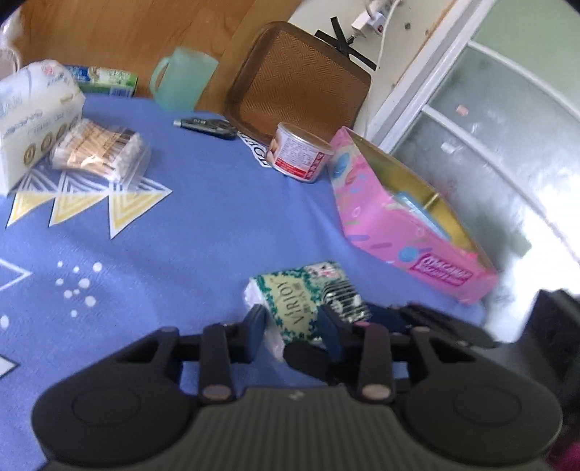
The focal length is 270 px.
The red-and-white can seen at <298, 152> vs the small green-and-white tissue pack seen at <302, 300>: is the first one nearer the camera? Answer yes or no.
no
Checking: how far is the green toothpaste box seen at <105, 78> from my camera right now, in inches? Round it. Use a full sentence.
From the viewpoint of this photo, the green toothpaste box seen at <105, 78> is 11 in away.
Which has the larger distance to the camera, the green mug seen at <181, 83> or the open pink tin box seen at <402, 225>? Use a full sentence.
Of the two, the green mug seen at <181, 83> and the open pink tin box seen at <402, 225>, the farther is the green mug.
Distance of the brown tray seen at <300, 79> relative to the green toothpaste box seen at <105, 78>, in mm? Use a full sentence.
The segment joining the green toothpaste box seen at <105, 78> and the brown tray seen at <300, 79> has a length of 391 mm.
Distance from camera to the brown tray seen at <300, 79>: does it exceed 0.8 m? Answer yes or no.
no
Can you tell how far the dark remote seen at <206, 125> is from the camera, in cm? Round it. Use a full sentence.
The dark remote seen at <206, 125> sits 33 cm from the camera.
